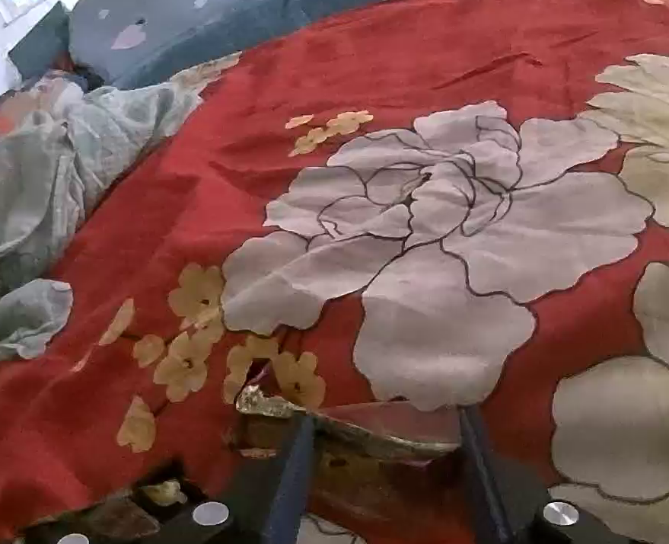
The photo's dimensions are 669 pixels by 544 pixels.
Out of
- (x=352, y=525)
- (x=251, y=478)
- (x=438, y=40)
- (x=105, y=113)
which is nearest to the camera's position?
(x=251, y=478)

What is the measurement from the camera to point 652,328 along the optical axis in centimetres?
10.4

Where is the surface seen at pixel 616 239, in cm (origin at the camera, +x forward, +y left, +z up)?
(12.8, -8.7, 1.2)

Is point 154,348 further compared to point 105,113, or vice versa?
point 105,113

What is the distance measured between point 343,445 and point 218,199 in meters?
0.161

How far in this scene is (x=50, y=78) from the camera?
71.69 inches

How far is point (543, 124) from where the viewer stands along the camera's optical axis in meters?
0.185

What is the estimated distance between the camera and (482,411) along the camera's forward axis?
0.370ft

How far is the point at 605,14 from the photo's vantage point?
245 millimetres

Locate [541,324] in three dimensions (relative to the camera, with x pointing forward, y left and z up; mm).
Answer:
(120, -57, -14)

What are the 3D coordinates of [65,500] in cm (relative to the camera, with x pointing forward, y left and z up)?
(15.7, 11.6, -9.2)

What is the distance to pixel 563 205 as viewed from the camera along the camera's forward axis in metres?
0.147

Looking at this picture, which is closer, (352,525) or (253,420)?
(352,525)

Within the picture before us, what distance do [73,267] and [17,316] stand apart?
54 mm

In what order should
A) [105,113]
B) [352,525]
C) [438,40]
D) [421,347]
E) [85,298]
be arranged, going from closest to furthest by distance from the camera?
[352,525]
[421,347]
[85,298]
[438,40]
[105,113]

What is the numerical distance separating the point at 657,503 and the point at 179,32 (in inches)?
93.44

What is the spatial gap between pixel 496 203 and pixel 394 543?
118 mm

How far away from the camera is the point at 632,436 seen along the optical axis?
0.091 metres

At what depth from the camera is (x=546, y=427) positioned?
0.340 feet

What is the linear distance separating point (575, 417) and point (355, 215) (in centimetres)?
11.8

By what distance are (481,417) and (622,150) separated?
12.4 centimetres

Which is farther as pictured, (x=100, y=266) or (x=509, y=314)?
(x=100, y=266)

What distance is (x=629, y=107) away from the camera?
0.563 ft
